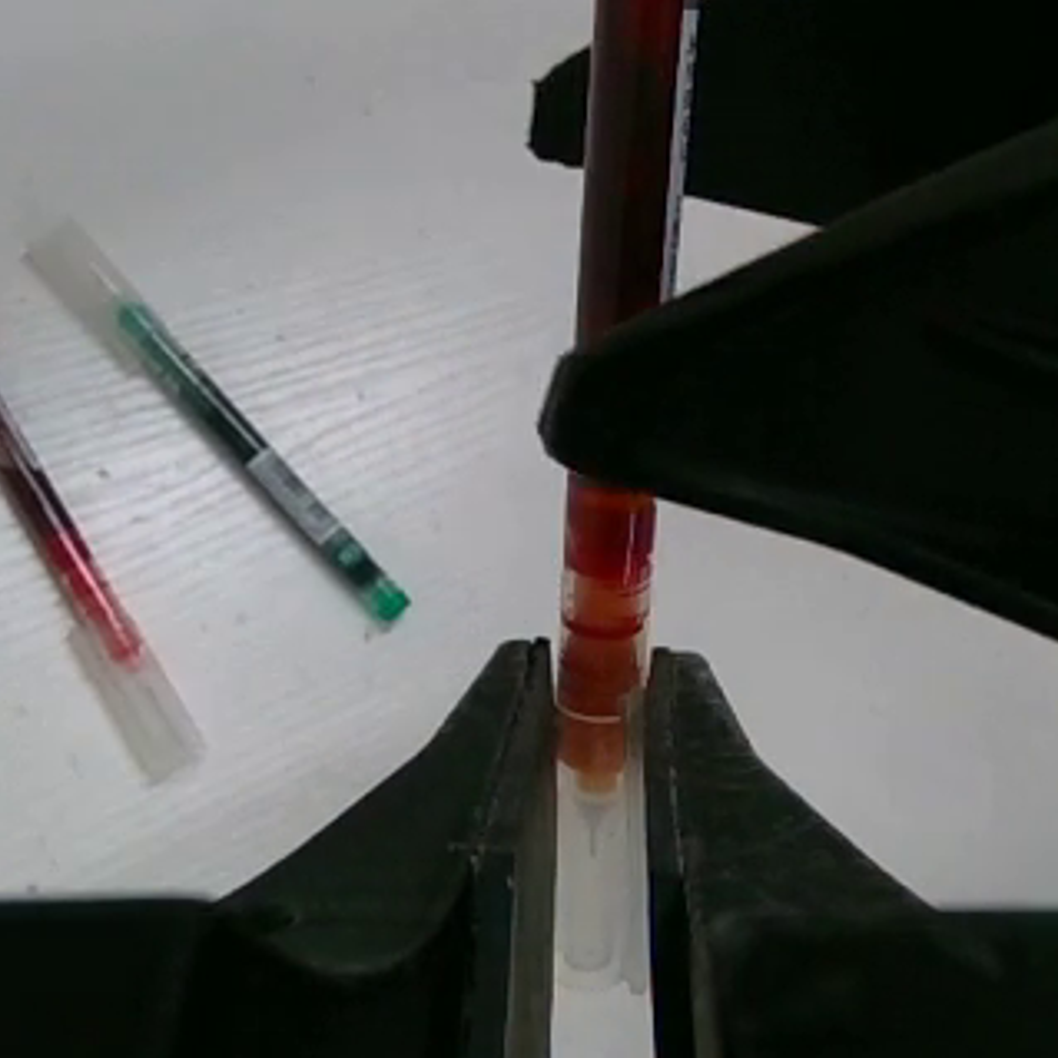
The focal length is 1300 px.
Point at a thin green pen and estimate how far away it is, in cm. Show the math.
Position in the image: (64, 257)
Edge pixels: (44, 233), (393, 620)
Apparent span = √((393 - 44)² + (620 - 233)²) = 521 px
Actual span ≈ 14.2 cm
Distance from the camera = focal length · actual span / apparent span = 1300 · 14.2 / 521 = 35.4 cm
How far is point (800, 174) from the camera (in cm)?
18.1
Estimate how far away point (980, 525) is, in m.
0.118
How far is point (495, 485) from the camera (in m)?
0.394
